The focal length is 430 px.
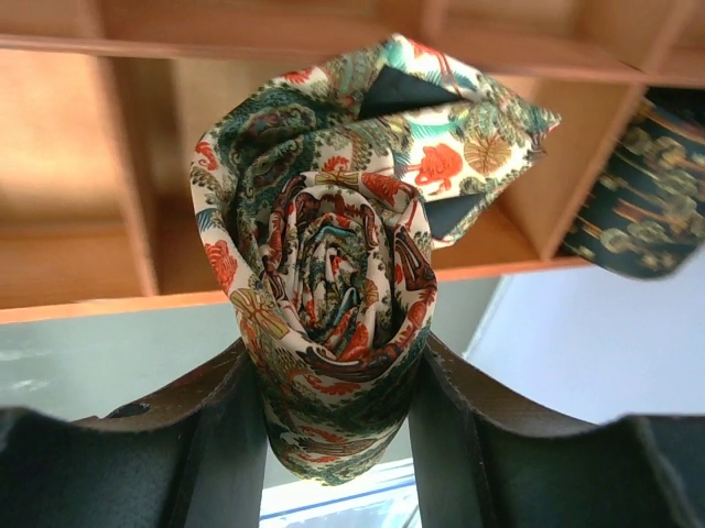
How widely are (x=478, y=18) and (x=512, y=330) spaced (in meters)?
0.230

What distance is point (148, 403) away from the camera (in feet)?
0.253

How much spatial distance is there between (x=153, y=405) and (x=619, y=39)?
0.612ft

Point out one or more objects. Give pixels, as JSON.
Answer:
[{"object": "dark rolled tie", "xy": [650, 198]}]

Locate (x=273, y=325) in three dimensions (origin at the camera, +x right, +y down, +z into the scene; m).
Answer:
(-0.016, 0.012, 0.088)

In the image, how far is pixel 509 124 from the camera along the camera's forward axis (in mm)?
120

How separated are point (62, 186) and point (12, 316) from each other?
0.051 m

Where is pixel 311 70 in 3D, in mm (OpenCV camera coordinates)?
(-11, -51, 111)

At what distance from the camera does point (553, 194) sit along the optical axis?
7.50 inches

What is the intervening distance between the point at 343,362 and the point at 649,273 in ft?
0.539

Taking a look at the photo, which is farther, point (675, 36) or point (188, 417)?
point (675, 36)

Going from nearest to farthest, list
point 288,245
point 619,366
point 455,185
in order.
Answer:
point 288,245 → point 455,185 → point 619,366

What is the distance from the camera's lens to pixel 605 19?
15.9 cm

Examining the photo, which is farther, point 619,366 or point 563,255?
point 619,366

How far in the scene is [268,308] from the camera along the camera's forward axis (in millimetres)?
89

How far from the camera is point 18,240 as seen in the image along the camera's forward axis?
0.537ft

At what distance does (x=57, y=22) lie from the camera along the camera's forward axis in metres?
0.102

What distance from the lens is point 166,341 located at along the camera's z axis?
0.781ft
